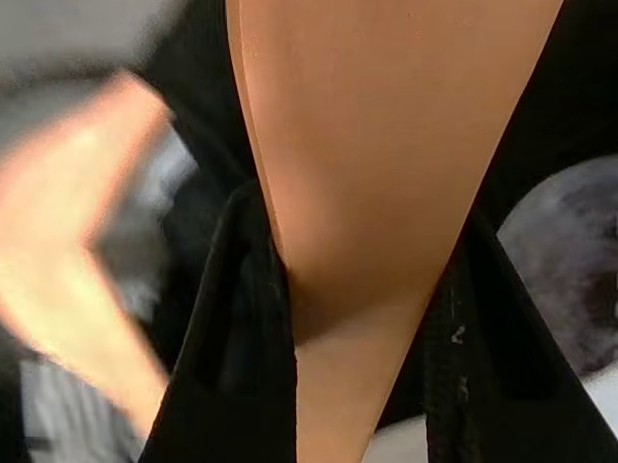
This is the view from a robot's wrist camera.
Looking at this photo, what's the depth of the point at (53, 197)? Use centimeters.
The camera sees the point at (53, 197) at a depth of 22.8 cm.

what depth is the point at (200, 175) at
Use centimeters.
From where the picture was taken, the point at (200, 175) is about 24.4 cm away.

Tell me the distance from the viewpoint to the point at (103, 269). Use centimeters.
From the lens, the point at (103, 269) is about 24.5 cm away.

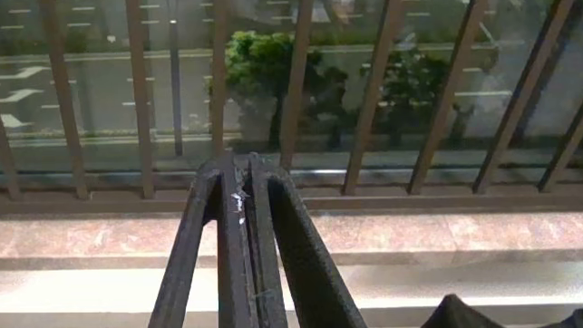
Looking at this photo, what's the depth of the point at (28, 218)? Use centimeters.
The camera sees the point at (28, 218) at a depth of 105.1 cm.

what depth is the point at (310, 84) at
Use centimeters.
From where the picture was taken, the point at (310, 84) is about 99.7 cm away.

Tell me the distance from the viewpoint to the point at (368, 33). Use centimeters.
From the lens, the point at (368, 33) is about 94.5 cm away.

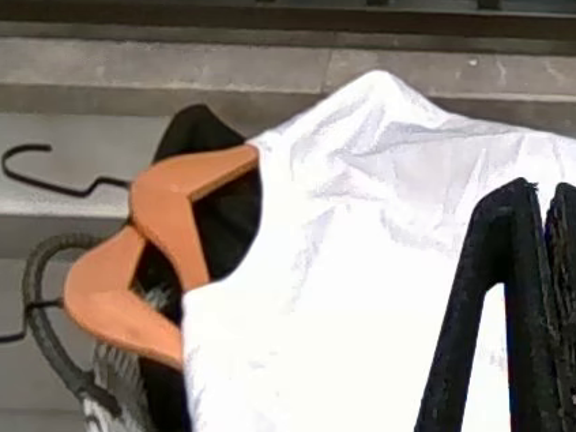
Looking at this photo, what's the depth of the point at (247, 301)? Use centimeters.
The camera sees the point at (247, 301) at a depth of 60.7 cm.

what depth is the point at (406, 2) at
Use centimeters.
From where the picture was taken, the point at (406, 2) is about 98.5 cm away.

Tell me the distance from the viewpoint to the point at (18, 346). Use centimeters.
From the lens, the point at (18, 346) is about 109.3 cm away.

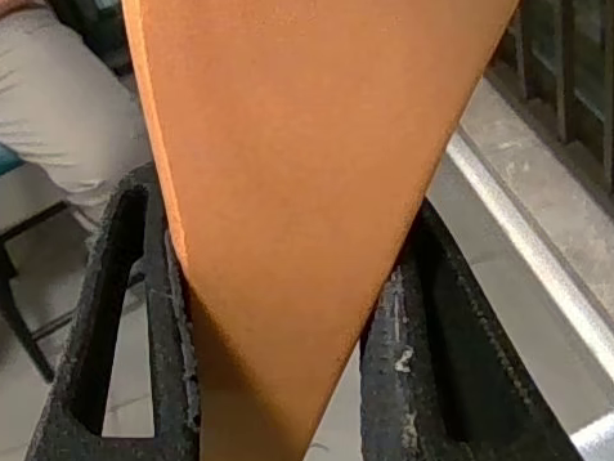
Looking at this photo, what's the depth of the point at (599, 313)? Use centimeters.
The camera sees the point at (599, 313) at a depth of 123.1 cm.

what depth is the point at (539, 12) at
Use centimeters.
From where the picture was taken, the point at (539, 12) is about 125.0 cm away.

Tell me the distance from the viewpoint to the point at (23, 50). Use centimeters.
From the lens, the point at (23, 50) is about 126.3 cm away.

